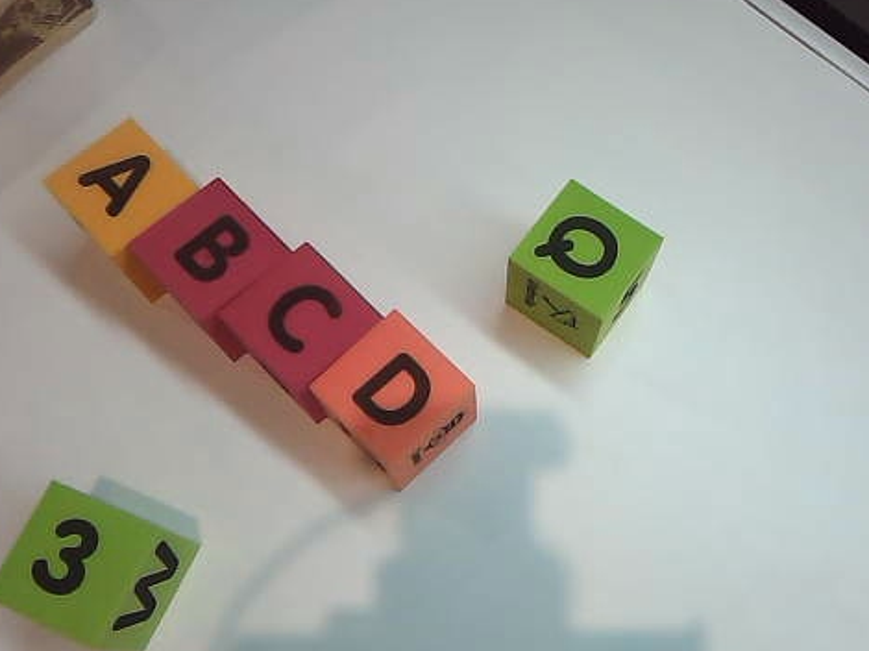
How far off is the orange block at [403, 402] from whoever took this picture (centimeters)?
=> 35.4 cm or so.
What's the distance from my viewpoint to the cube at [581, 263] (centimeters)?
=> Approximately 37.5 cm.
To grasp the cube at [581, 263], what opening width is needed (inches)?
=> Just about 2.2 in.
